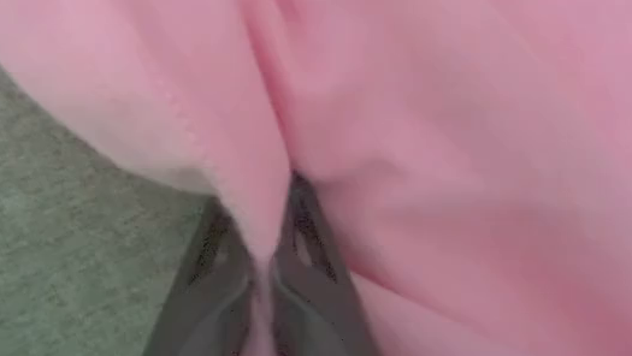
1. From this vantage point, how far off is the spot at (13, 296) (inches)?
around 3.5 in
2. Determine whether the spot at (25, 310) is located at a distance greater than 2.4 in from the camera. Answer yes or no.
yes
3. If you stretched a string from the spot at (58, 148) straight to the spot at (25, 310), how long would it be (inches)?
around 1.0 in
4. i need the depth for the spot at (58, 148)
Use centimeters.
around 9.0 cm
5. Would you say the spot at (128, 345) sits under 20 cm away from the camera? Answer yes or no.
yes
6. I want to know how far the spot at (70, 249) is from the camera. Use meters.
around 0.092 m
